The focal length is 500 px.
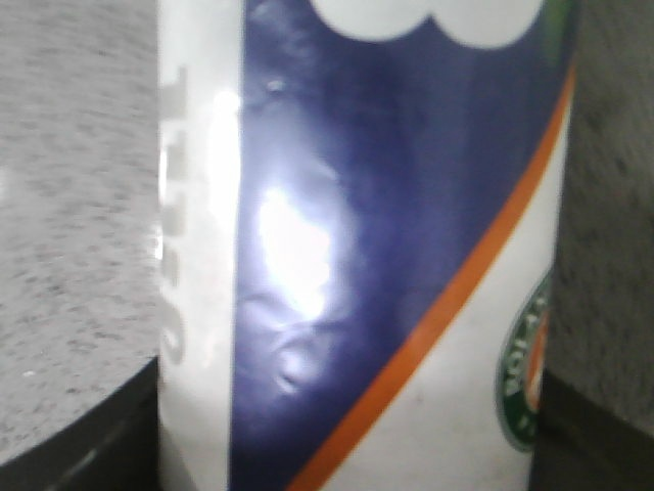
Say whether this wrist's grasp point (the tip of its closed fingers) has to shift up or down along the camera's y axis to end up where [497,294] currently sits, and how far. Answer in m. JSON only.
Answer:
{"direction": "up", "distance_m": 0.024}

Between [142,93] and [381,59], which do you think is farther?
[142,93]

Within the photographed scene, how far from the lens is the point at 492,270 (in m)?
0.068

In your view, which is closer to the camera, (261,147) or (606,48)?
(261,147)

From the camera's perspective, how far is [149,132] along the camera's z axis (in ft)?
0.558

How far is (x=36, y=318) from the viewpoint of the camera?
18.8 cm

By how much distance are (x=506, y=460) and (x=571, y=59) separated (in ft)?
0.184

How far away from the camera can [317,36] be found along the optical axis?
0.210 feet

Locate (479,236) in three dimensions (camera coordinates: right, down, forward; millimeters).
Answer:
(21, 0, 67)

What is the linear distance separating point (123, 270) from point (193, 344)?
0.120m

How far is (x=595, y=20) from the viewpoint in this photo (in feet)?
0.460

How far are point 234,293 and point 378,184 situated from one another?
24 mm

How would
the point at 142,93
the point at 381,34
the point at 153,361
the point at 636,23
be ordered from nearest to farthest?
the point at 381,34
the point at 153,361
the point at 636,23
the point at 142,93

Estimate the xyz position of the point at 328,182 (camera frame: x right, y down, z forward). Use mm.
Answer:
(1, -7, 65)

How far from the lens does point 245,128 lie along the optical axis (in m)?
0.066

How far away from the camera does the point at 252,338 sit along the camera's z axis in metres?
0.067

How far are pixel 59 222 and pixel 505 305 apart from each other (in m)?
0.164

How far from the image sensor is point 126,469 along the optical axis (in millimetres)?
74

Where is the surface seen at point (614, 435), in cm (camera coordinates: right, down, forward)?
(4.1, 2.9, 7.2)

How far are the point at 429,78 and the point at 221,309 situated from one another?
41 mm

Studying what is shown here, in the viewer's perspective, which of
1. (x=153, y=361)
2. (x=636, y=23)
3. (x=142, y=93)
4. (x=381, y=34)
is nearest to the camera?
(x=381, y=34)

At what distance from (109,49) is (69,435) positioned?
0.136 meters

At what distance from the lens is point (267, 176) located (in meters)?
0.066

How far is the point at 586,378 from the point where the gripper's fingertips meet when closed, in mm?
85

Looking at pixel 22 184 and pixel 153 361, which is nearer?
pixel 153 361

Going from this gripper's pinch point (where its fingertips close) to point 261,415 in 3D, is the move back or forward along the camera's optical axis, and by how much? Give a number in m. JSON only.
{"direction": "back", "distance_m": 0.048}

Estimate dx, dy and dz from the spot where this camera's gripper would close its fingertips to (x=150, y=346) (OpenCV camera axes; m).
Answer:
(-0.065, 0.008, 0.064)
